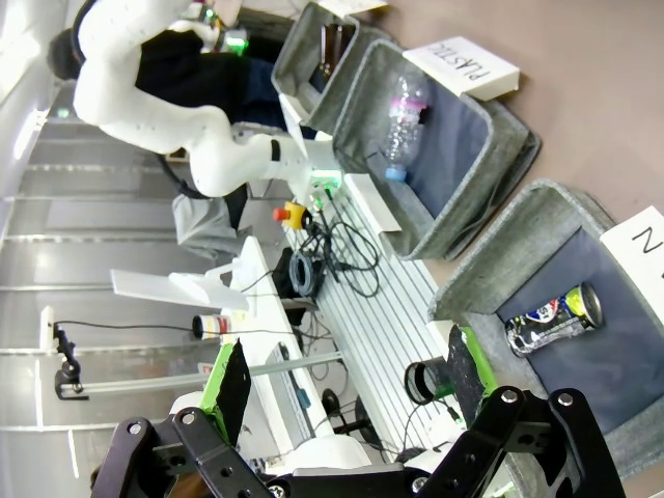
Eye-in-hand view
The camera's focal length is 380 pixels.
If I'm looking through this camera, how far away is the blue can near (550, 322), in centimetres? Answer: 35.4cm
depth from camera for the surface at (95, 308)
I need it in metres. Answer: 2.611m
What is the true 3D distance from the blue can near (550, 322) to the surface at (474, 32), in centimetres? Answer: 41.7cm
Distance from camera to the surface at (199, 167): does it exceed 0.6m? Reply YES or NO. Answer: YES
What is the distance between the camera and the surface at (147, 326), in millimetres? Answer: 2642mm
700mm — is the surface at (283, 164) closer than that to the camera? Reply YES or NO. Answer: NO
